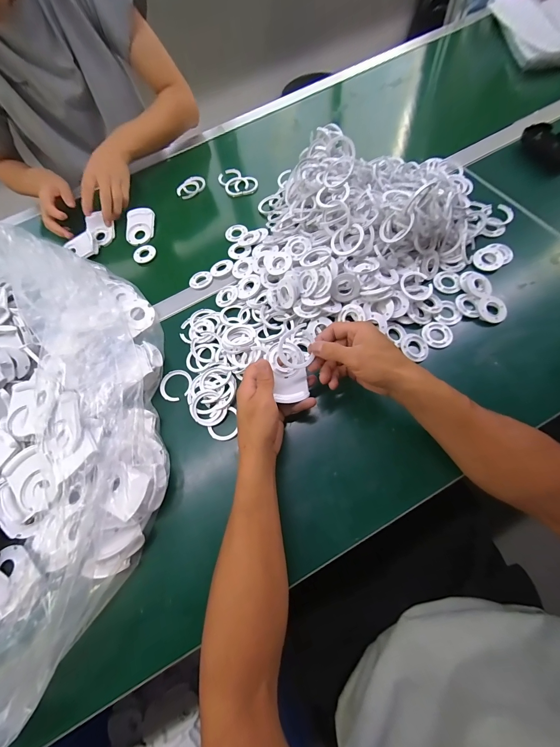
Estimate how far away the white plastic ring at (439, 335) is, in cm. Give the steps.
Opposite edges: (421, 335), (453, 336)
True size ≈ 4.9 cm
Size in pixels = √((453 - 421)² + (336 - 335)²) = 32 px
Focal length ≈ 290 px
Distance = focal length · true size / size in pixels = 290 · 4.9 / 32 = 44.4 cm
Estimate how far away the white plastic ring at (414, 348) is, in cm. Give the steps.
Opposite edges: (404, 336), (425, 359)
True size ≈ 4.7 cm
Size in pixels = √((425 - 404)² + (359 - 336)²) = 31 px
Distance = focal length · true size / size in pixels = 290 · 4.7 / 31 = 44.0 cm
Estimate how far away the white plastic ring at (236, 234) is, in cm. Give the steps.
Opposite edges: (227, 240), (244, 225)
True size ≈ 4.5 cm
Size in pixels = √((244 - 227)² + (240 - 225)²) = 23 px
Distance = focal length · true size / size in pixels = 290 · 4.5 / 23 = 56.7 cm
